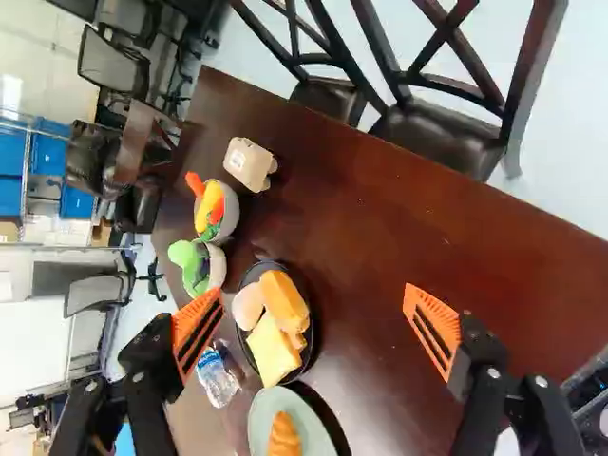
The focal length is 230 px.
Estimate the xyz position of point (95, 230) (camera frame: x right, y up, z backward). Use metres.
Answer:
(-3.133, 0.094, -3.227)

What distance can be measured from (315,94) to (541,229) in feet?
2.968

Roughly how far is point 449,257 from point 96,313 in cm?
589.9

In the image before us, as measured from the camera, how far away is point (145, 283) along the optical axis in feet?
10.774

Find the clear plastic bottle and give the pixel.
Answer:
[216, 380]

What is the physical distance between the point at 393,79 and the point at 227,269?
2.302ft

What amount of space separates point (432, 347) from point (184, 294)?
863 mm

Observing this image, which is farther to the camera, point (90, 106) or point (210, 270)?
point (90, 106)

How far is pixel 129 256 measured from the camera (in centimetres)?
369.3

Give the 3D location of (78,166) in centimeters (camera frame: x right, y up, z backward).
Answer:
(-225.9, 67.6, -213.7)

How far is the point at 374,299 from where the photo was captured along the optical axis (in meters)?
0.371

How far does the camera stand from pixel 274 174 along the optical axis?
548 millimetres

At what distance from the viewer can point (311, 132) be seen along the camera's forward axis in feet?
1.577

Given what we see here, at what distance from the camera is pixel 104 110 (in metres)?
2.722

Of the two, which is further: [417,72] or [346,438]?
[417,72]

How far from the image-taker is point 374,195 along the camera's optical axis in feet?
1.251

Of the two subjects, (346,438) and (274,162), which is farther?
(274,162)

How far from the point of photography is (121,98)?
255.7 cm
